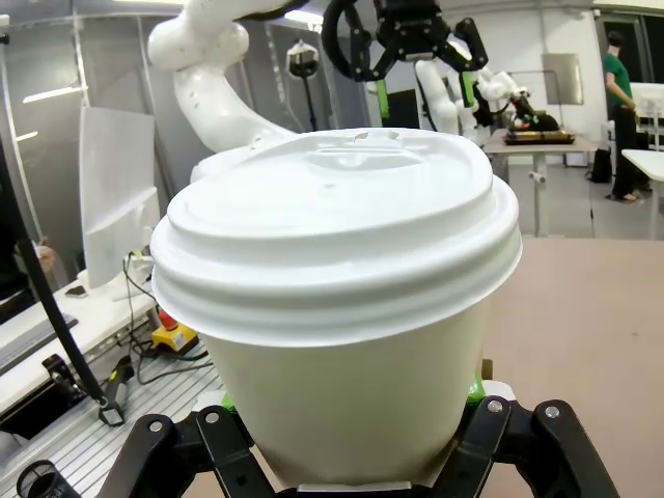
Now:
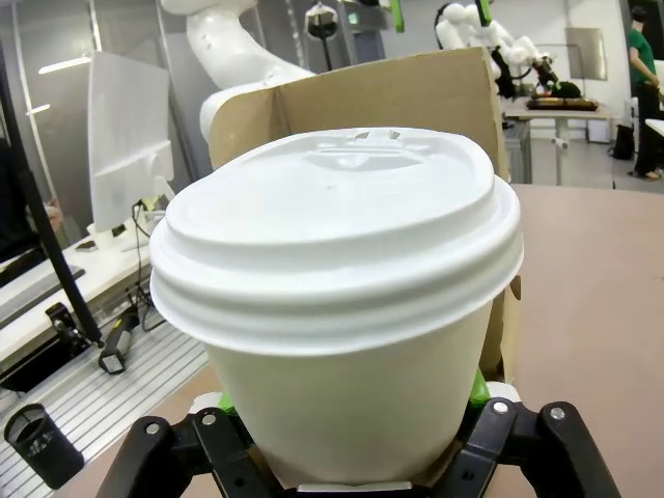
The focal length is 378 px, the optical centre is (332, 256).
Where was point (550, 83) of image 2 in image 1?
[527, 117]
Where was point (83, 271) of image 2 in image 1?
[76, 320]
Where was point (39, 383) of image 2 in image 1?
[40, 432]
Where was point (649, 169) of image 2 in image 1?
[627, 191]
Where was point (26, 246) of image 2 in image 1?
[15, 288]
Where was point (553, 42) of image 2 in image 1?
[530, 68]
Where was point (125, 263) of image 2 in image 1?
[117, 314]
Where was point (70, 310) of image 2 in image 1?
[66, 362]
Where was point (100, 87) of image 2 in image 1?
[91, 144]
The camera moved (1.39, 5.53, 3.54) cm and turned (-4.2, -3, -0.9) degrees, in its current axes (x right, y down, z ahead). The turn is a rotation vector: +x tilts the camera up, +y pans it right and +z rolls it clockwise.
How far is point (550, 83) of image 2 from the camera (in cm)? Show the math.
Match in image 1: (527, 117)
Lens distortion: too large to triangulate
Depth ≈ 169.3 cm
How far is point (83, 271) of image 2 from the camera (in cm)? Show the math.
Match in image 1: (76, 320)
Lens distortion: too large to triangulate
Depth ≈ 80.4 cm
